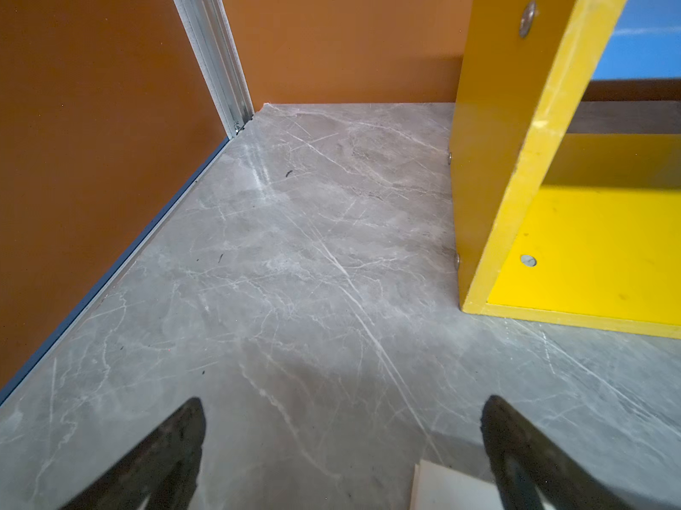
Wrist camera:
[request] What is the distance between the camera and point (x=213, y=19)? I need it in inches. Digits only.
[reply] 14.7
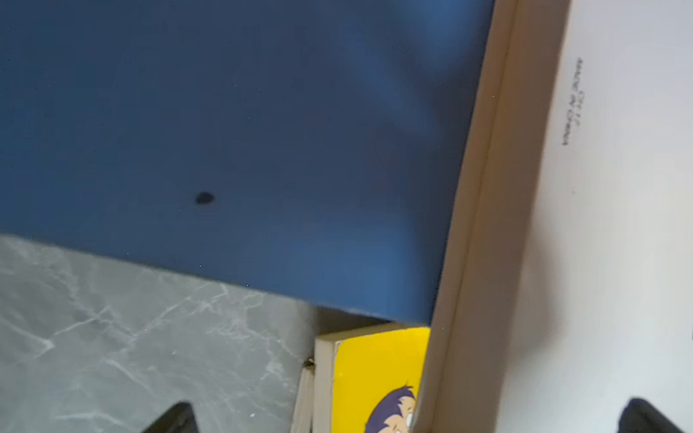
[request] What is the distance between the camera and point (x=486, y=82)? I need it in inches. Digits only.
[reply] 4.6
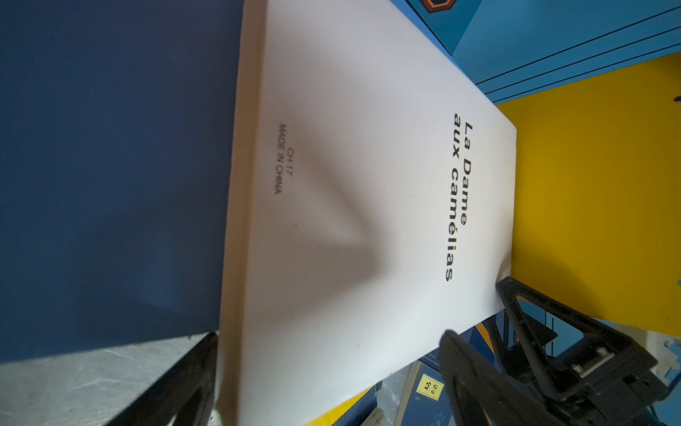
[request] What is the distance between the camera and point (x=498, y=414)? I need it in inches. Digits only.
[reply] 2.6
